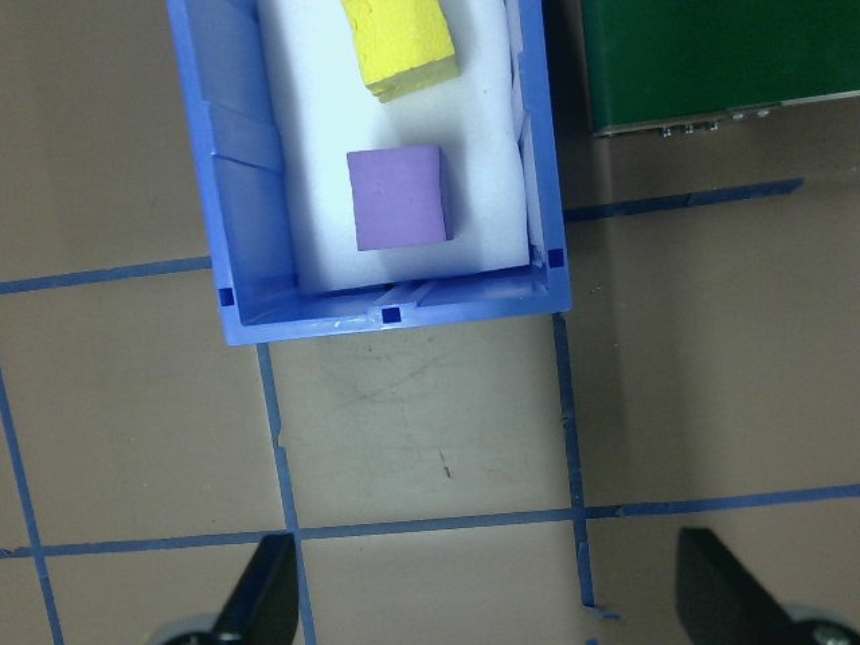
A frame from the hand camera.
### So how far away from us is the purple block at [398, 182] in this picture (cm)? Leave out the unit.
40.0

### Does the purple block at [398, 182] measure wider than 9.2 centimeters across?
nope

